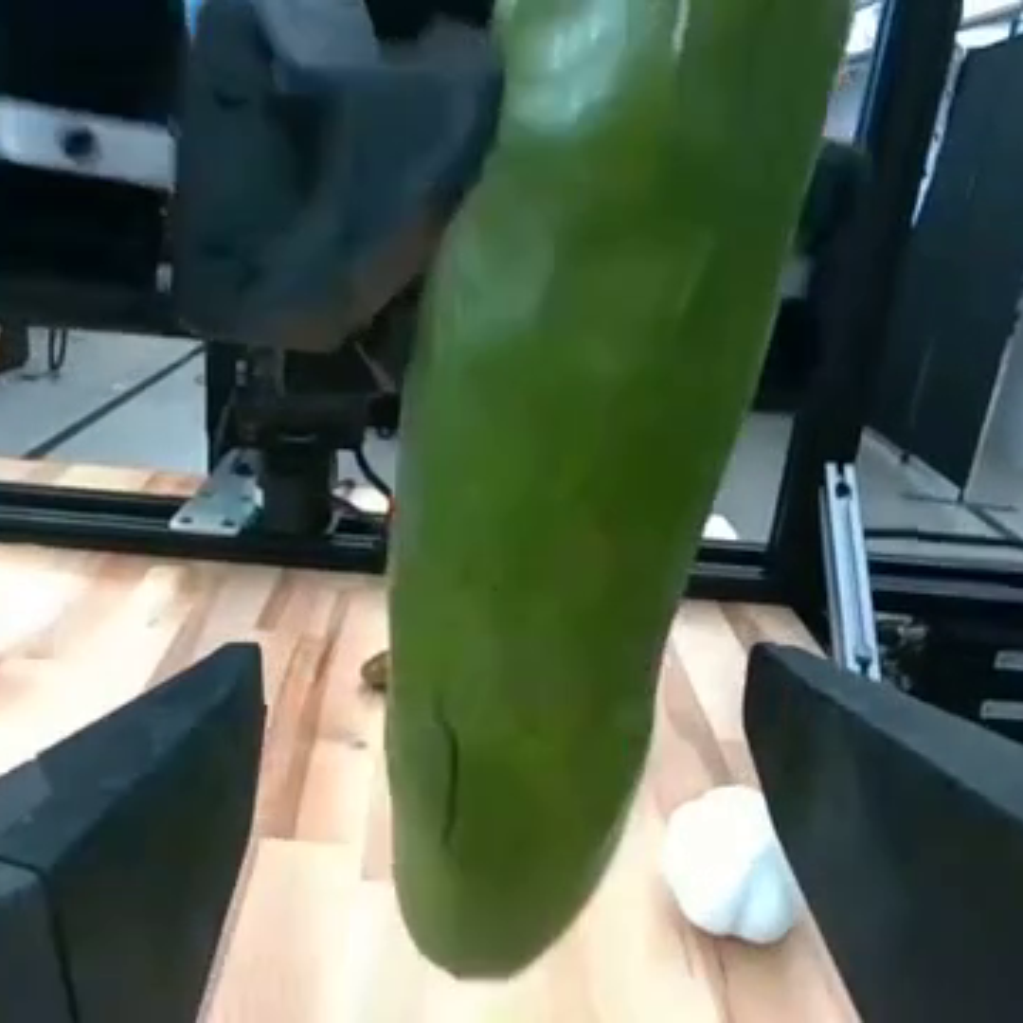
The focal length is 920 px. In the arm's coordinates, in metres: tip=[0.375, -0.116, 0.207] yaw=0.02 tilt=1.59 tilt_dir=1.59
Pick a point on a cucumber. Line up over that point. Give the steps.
Cucumber: at (618, 242)
Spot straight below the gripper: (511, 680)
Gap right in the image ≈ 0.004 m
Gap up in the image ≈ 0.000 m
Image right, in the arm's axes = (cos(yaw), sin(yaw)) = (cos(0.02), sin(0.02)) = (1.000, 0.020)
Image up, in the arm's axes = (-sin(yaw), cos(yaw)) = (-0.020, 1.000)
Move = gap right * image right + gap up * image up = 0.004 * (1.000, 0.020) + 0.000 * (-0.020, 1.000) = (0.004, 0.000) m
Goal = tip + move = (0.375, -0.116) + (0.004, 0.000) = (0.379, -0.116) m
Distance to move = sqrt(0.004^2 + 0.000^2) = 0.004 m
Lined up already (within 0.02 m)? 0.004 < 0.02, so yes
